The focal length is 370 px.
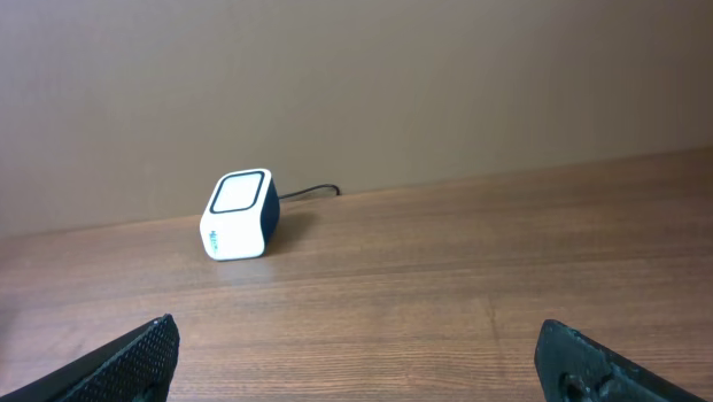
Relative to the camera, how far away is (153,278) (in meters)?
0.518

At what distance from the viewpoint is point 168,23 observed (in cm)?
55.1

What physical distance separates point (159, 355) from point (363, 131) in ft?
1.760

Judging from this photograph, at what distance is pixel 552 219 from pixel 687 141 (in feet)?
0.964

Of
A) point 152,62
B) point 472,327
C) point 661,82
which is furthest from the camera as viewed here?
point 152,62

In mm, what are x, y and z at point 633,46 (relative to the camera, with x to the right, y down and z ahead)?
(379, -212, 503)

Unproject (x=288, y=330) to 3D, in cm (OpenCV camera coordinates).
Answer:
(-6.8, 13.0, 37.4)

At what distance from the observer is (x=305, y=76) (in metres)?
0.568

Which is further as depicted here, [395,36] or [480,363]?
[395,36]

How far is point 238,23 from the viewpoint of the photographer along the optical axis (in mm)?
542

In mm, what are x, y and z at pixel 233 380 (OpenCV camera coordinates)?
(-109, 160, 330)

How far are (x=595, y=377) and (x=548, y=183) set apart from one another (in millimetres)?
533

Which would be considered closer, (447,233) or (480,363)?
(480,363)

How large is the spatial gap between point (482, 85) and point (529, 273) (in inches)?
11.72

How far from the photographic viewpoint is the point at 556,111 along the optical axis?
0.554 m

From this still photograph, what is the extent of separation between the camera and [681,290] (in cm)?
32.4

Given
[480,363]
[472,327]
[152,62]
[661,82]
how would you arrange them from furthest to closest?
1. [152,62]
2. [661,82]
3. [472,327]
4. [480,363]

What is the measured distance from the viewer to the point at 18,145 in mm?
671

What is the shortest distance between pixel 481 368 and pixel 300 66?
0.467m

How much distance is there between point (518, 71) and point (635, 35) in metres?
0.153

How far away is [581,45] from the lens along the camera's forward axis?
1.673ft

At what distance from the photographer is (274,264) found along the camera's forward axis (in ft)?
1.611

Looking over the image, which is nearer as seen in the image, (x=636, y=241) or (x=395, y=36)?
(x=636, y=241)
